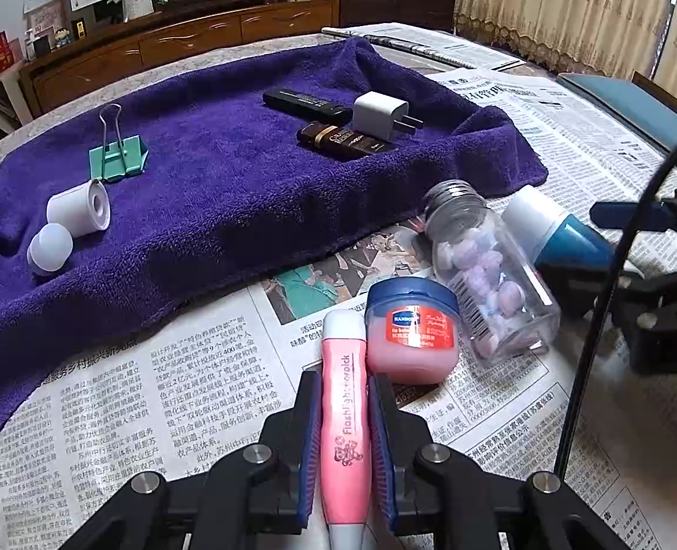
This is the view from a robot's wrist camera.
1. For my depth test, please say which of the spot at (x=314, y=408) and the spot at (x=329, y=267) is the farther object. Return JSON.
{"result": "spot at (x=329, y=267)"}
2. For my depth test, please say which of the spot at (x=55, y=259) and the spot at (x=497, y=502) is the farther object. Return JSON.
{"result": "spot at (x=55, y=259)"}
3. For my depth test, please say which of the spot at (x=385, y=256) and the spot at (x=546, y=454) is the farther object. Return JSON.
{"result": "spot at (x=385, y=256)"}
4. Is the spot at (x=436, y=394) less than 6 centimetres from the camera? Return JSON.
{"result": false}
